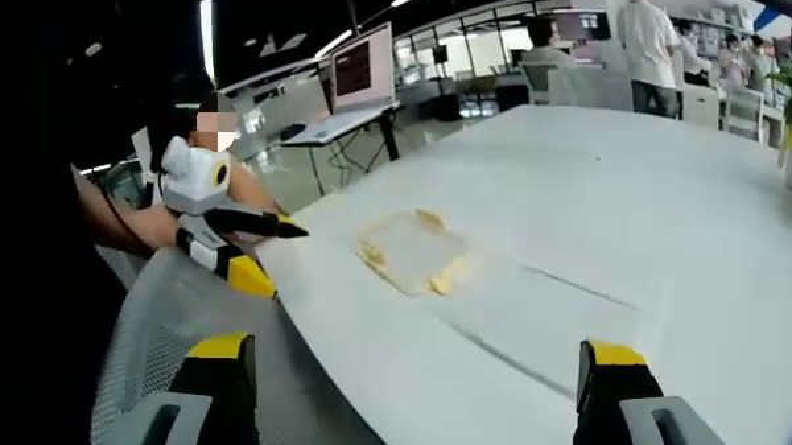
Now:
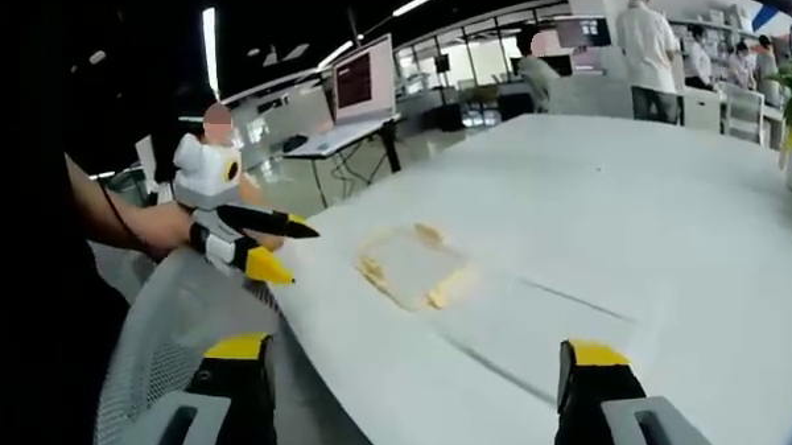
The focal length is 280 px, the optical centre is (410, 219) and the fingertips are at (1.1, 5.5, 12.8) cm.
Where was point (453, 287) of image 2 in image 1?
[456, 272]
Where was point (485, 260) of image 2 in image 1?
[486, 247]
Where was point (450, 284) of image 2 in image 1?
[453, 270]
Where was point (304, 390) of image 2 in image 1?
[303, 378]
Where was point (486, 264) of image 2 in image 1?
[487, 251]
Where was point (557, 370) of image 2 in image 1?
[574, 366]
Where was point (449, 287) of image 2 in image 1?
[452, 272]
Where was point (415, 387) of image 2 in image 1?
[418, 375]
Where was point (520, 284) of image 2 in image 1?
[523, 271]
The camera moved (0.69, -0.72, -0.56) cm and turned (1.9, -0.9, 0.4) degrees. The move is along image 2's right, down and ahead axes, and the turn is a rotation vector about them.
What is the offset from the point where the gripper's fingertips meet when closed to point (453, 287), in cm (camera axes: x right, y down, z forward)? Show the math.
Same point in image 1: (456, 272)
Lens distortion: small
With the camera's turn undone = (456, 272) rotated by (-1.9, 0.9, -0.4) degrees = (461, 281)
Shift in x = 461 - 453 = 8 px, too small to triangulate
Estimated depth ≈ 30.9 cm
Right of the camera ≈ 4.9 cm
Down from the camera ≈ 7.7 cm
Offset = (right, down, depth) - fingertips = (4.9, 7.7, 30.9) - (1.1, 5.5, 12.8) = (3.8, 2.2, 18.1) cm
Between the fingers? no
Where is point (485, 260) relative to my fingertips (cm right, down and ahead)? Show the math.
Same point in image 1: (486, 247)
Lens distortion: small
With the camera's turn undone = (486, 247) rotated by (-1.9, 0.9, -0.4) degrees = (491, 256)
Shift in x = 491 - 485 = 6 px, too small to triangulate
Estimated depth ≈ 34.6 cm
Right of the camera ≈ 9.5 cm
Down from the camera ≈ 5.3 cm
Offset = (right, down, depth) - fingertips = (9.5, 5.3, 34.6) - (1.1, 5.5, 12.8) = (8.4, -0.2, 21.8) cm
Between the fingers? no
